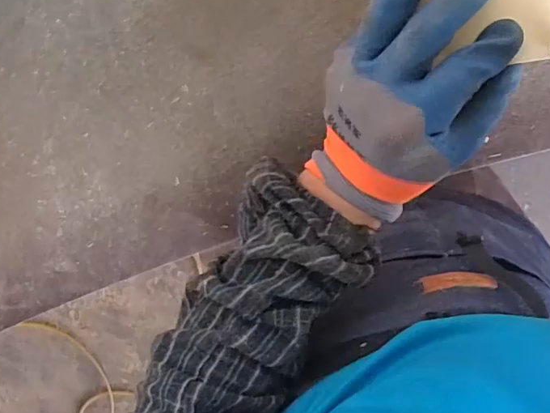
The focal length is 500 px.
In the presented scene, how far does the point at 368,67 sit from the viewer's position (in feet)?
0.900

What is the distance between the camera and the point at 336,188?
32.6cm

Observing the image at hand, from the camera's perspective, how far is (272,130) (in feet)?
1.648

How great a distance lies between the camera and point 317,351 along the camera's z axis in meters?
0.358

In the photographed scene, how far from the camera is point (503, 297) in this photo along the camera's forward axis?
350mm

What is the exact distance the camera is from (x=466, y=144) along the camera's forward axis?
11.42 inches

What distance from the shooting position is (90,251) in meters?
0.560

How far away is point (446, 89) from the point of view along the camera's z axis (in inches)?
10.10

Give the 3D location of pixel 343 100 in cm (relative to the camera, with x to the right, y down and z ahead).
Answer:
(3.9, -6.3, 29.3)

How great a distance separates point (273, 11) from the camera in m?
0.462
